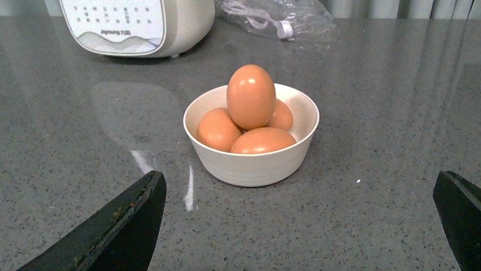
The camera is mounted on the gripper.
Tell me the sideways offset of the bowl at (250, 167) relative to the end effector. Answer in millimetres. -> That's 21 millimetres left.
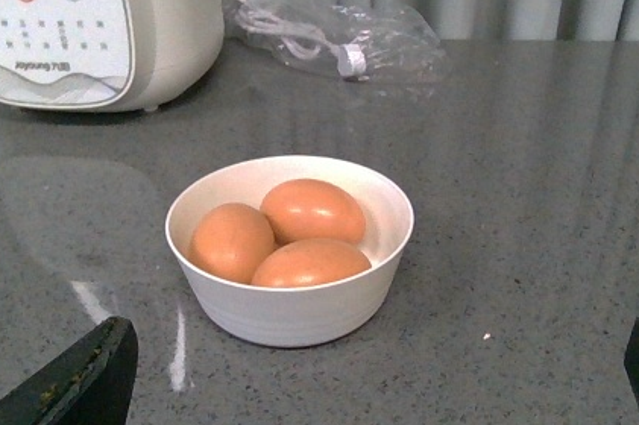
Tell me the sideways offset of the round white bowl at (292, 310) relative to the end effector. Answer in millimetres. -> That's 21 millimetres left.
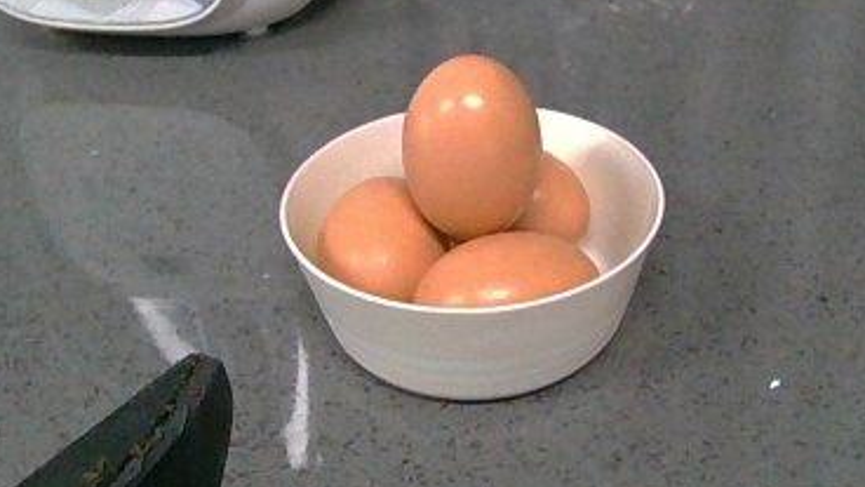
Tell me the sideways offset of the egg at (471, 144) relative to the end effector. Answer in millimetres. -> That's 22 millimetres left.
